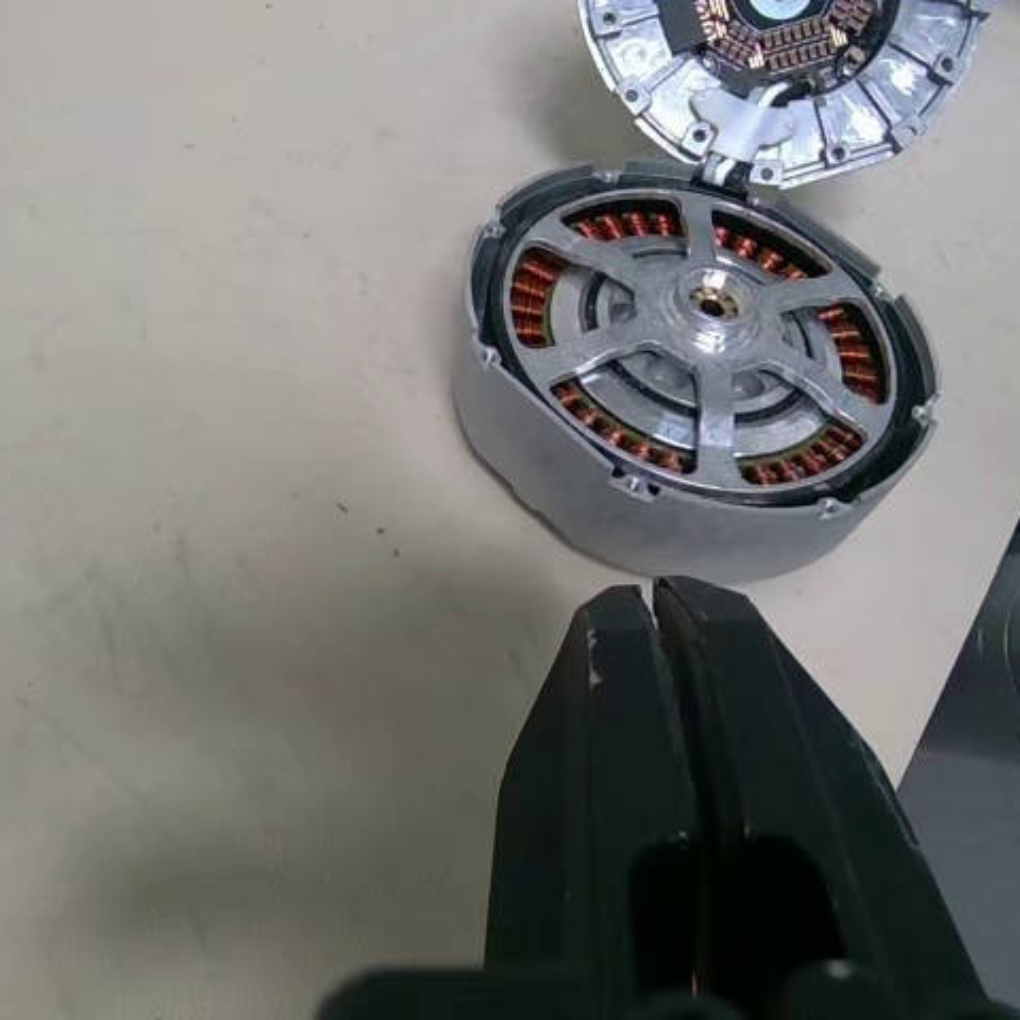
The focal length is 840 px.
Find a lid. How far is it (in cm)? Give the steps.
Position in the image: (778, 94)
Edge pixels: (617, 93), (948, 93)
Apparent span = 948 - 617 = 331 px
Physical span: about 6.8 cm
Depth = focal length * physical span / apparent span = 840 * 6.8 / 331 = 17.3 cm
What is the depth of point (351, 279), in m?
0.166
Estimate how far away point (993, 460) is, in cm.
18.0
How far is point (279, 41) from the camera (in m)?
0.195
